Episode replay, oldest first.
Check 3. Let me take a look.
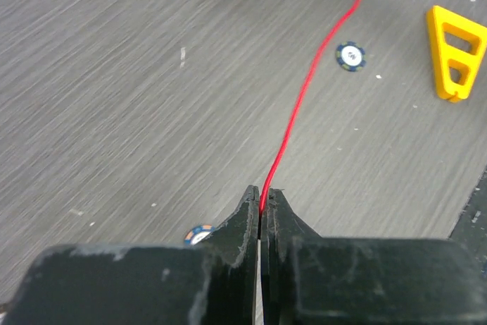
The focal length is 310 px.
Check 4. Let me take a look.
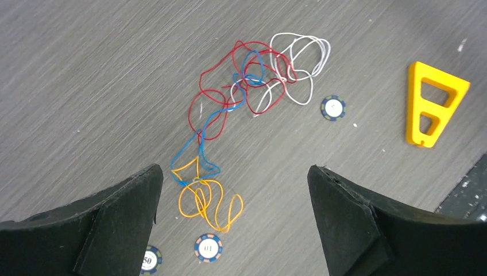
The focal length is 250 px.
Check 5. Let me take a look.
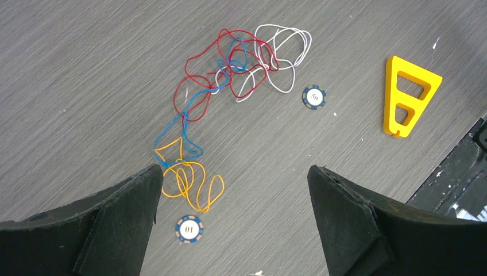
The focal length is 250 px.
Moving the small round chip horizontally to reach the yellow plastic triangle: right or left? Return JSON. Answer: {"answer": "right"}
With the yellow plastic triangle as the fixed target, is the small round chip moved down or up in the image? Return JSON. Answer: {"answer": "up"}
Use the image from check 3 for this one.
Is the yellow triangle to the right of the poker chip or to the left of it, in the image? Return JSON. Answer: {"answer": "right"}
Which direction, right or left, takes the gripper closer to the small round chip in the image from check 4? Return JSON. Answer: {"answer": "left"}
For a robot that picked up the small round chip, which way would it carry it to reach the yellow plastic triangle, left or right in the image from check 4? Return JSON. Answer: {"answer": "right"}
